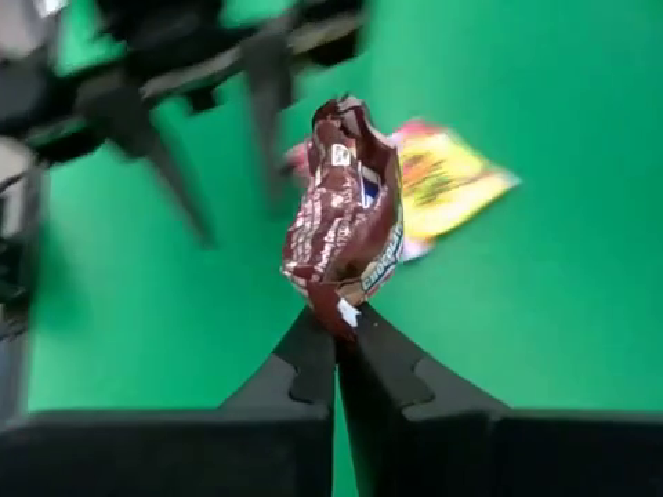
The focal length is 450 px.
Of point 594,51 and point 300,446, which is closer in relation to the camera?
point 300,446

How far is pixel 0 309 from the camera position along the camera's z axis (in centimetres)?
28.3

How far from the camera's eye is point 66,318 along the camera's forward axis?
280 millimetres

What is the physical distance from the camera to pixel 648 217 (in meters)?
0.257

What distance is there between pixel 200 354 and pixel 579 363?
7.84 inches

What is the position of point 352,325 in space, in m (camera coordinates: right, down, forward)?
(0.004, 0.015, 0.088)

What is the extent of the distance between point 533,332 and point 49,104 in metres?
0.256

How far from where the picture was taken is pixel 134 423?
3.4cm

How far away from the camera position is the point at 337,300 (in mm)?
91

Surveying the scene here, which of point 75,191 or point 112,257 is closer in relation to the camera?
point 112,257

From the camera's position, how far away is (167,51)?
0.641 feet

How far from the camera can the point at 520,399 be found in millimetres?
225

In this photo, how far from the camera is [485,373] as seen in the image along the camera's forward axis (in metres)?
0.233

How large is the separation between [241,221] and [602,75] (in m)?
0.252

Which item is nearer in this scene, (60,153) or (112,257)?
(60,153)

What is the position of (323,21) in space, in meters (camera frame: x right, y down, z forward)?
(-0.004, -0.107, 0.210)

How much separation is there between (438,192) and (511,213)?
43 millimetres

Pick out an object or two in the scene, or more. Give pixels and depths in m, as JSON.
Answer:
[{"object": "dark brown-red bar", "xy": [343, 220], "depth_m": 0.095}]
